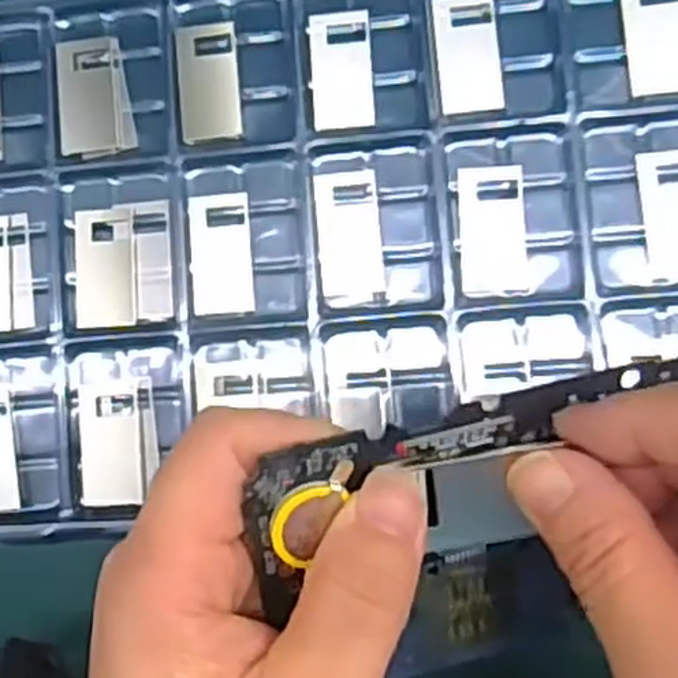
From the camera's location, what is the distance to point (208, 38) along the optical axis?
341 millimetres

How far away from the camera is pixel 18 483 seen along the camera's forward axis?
0.330 metres

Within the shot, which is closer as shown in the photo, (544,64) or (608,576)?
(608,576)

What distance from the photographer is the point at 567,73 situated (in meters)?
0.333

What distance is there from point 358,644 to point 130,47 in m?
0.248

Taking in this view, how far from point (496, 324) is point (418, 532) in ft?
0.477

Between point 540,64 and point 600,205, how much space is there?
54 mm

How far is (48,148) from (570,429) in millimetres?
227

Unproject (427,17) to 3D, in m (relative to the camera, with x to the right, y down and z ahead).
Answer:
(0.031, -0.114, 0.333)

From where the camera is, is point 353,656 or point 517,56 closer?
point 353,656

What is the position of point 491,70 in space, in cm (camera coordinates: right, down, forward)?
(5.4, -9.6, 33.8)

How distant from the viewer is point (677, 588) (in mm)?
179

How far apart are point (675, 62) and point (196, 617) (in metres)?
0.259

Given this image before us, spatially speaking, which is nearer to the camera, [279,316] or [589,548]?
[589,548]

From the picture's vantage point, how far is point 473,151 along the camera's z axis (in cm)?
33.5

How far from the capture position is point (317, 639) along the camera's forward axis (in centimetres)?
18.4

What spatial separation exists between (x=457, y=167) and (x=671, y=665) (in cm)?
20.2

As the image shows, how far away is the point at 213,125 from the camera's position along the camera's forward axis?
340mm

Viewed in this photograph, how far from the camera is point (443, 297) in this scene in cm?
32.7

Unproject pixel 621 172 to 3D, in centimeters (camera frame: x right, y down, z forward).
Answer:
(9.7, -5.8, 33.3)

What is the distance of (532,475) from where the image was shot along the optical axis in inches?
7.80
